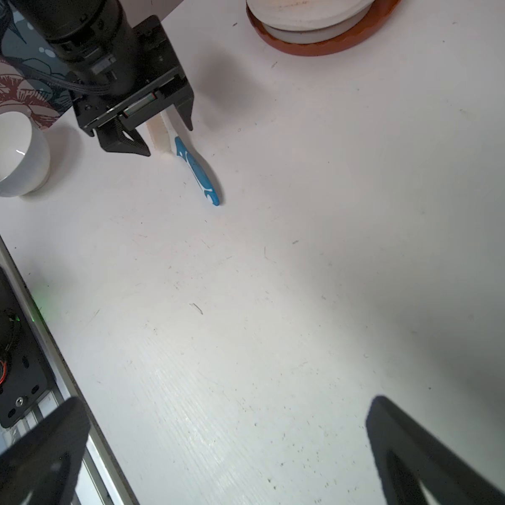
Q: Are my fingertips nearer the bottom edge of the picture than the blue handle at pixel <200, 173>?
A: yes
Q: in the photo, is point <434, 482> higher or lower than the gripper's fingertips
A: lower
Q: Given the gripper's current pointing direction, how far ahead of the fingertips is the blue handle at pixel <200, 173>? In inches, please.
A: approximately 11.6 in
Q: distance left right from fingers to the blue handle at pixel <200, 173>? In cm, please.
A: left: 3.5 cm
